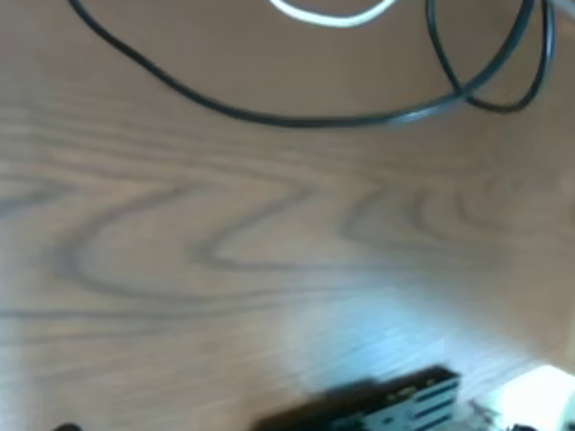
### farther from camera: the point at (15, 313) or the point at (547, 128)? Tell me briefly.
The point at (547, 128).

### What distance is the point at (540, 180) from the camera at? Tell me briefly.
The point at (540, 180) sits about 73.9 cm away.

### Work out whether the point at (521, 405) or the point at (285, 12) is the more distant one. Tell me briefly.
That's the point at (521, 405).

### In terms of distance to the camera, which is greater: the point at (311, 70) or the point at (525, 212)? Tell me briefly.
The point at (525, 212) is the farther one.

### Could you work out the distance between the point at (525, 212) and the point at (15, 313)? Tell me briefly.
Around 59.5 cm.

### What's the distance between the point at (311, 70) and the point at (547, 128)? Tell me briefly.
I'd say 40.5 cm.

